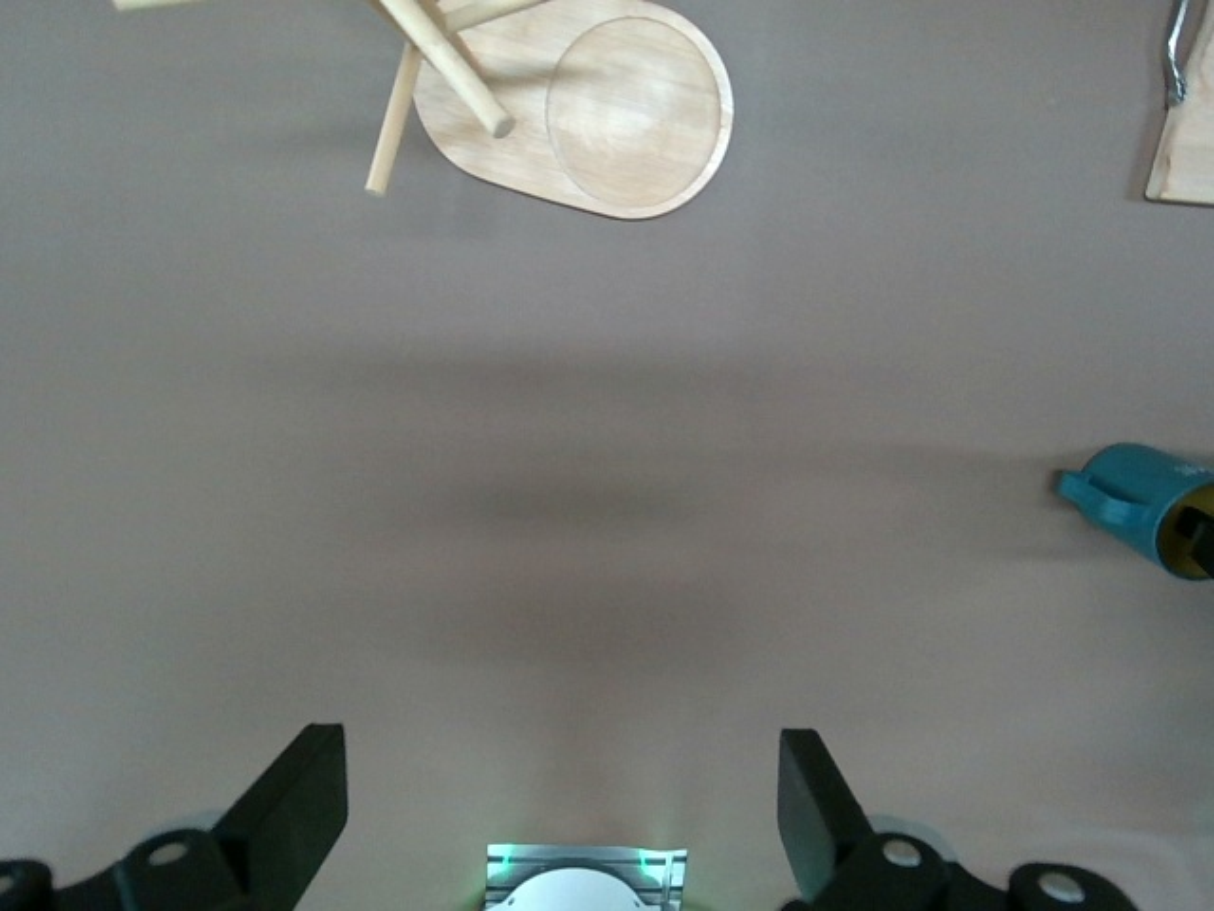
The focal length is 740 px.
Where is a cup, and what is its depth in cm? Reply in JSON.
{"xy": [1150, 503], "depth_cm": 52.7}
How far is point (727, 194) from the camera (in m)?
0.52
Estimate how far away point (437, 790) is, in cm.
68.1
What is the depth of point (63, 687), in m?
0.63
